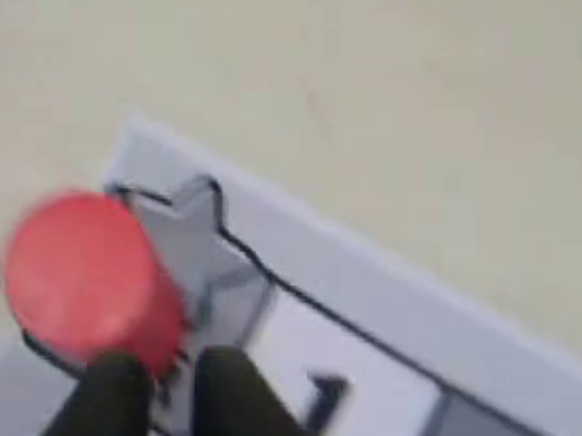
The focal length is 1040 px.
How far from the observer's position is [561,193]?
0.922 ft

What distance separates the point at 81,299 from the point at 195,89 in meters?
0.093

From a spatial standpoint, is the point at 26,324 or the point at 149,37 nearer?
the point at 26,324

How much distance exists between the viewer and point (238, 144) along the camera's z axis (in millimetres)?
285

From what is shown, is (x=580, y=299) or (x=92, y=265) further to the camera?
(x=580, y=299)

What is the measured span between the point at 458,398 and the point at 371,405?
0.021m

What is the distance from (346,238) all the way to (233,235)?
2.9 centimetres

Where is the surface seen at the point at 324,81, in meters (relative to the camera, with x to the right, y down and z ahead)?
(0.009, -0.038, 0.291)

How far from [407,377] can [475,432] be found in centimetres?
2.0

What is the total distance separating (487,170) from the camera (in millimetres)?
283

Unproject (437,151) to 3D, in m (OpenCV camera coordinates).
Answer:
(0.038, -0.018, 0.284)

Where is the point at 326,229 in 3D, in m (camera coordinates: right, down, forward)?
(0.009, 0.003, 0.278)

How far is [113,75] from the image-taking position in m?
0.292

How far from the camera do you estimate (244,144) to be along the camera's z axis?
0.285m

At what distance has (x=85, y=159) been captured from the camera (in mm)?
285

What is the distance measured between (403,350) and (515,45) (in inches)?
3.50

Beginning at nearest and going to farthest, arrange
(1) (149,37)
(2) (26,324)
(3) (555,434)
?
(2) (26,324) < (3) (555,434) < (1) (149,37)

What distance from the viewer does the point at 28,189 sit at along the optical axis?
0.282 metres

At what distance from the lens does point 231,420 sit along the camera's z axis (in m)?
0.098

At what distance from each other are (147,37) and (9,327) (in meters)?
0.091

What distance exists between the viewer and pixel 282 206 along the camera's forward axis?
280 millimetres

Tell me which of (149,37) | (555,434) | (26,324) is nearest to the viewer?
(26,324)
